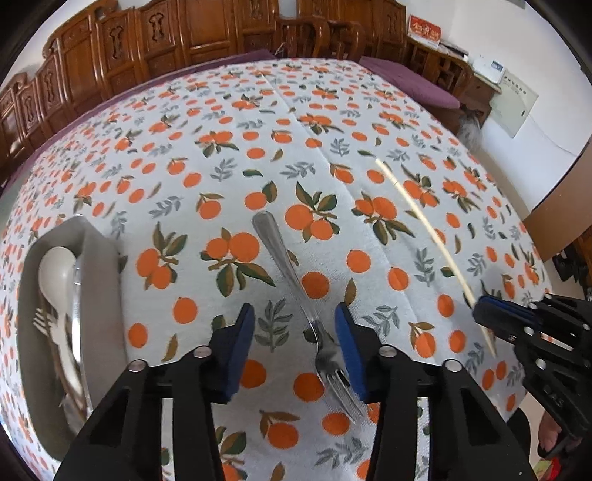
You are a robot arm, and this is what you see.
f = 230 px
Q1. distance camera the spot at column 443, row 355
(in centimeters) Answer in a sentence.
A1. The depth of the spot at column 443, row 355 is 14.5 cm.

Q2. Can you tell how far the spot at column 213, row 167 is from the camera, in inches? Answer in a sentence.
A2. Looking through the camera, the spot at column 213, row 167 is about 8.8 in away.

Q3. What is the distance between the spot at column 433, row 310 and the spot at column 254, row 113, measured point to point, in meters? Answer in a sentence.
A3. The spot at column 254, row 113 lies at a distance from the spot at column 433, row 310 of about 0.329 m.

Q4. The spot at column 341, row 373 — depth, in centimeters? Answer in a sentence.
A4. Relative to the camera, the spot at column 341, row 373 sits at a depth of 14.1 cm.

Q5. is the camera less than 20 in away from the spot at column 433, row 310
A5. Yes

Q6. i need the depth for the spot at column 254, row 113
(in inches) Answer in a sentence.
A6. The range from the camera to the spot at column 254, row 113 is 11.1 in.

